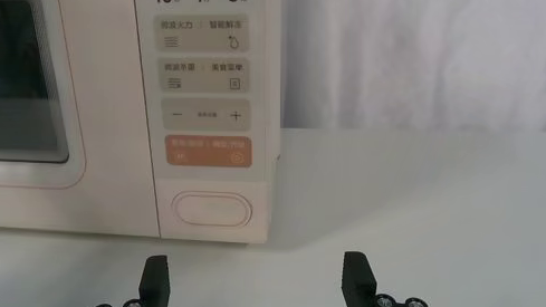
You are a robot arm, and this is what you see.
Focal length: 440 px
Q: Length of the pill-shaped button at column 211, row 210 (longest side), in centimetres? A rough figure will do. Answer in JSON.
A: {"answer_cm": 6}
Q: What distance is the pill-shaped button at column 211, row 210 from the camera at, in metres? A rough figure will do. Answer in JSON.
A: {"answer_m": 0.31}
